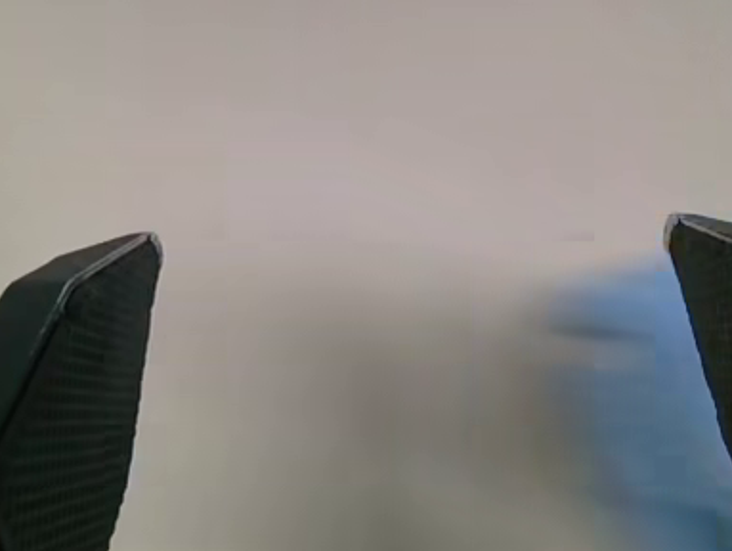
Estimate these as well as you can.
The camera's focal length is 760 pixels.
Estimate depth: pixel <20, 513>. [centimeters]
Roughly 6.3 centimeters.

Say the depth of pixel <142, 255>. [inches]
3.8 inches.

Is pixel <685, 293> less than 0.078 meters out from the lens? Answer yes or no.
no

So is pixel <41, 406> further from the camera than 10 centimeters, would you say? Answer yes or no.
no

